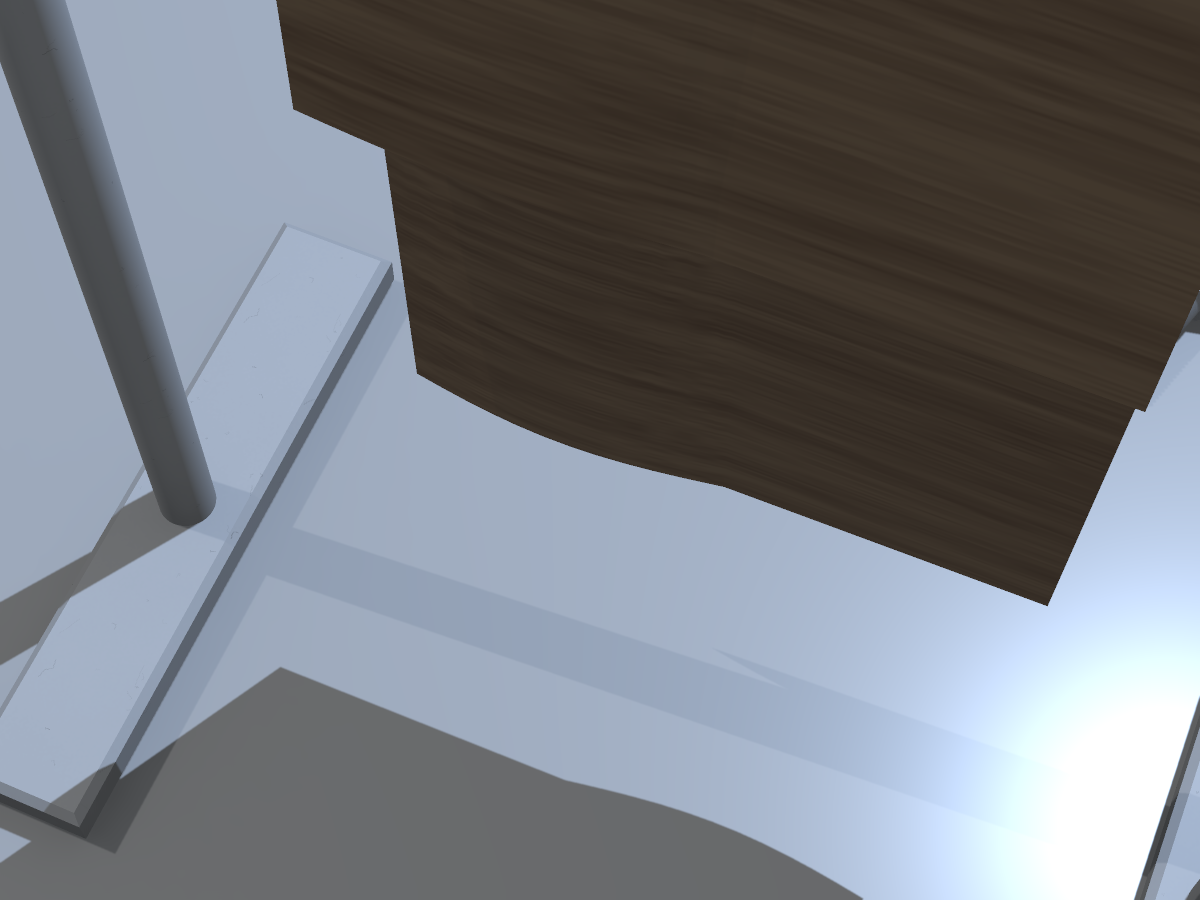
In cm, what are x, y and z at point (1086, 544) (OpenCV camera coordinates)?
(11.6, 2.3, 55.4)

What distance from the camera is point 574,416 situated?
45.2cm

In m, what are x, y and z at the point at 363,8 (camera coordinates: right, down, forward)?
(-0.033, -0.061, 0.321)

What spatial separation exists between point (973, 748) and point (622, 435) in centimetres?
13.3

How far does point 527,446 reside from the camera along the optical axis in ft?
1.855

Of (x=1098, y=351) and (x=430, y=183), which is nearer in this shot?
(x=1098, y=351)

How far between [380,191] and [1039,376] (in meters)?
0.262

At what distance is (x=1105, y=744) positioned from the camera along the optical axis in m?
0.530

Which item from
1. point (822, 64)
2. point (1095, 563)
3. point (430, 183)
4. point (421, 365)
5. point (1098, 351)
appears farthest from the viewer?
point (1095, 563)

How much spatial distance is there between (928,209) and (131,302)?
0.200 metres

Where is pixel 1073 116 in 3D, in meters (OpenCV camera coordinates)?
(0.058, -0.041, 0.283)

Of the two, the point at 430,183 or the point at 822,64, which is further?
the point at 430,183

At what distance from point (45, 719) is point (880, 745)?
18.9cm

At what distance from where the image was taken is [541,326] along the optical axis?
0.427 m

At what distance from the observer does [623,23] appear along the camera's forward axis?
0.989ft

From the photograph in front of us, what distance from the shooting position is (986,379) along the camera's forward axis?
386 mm

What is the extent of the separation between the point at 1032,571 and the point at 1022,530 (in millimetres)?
16

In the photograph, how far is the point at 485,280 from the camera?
421 mm

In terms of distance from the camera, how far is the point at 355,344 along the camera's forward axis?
0.574 meters

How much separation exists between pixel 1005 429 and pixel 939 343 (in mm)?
25

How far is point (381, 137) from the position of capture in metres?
0.346

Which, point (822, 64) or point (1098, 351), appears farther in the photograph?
point (1098, 351)

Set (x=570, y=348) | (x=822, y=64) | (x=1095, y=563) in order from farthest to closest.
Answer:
(x=1095, y=563) → (x=570, y=348) → (x=822, y=64)
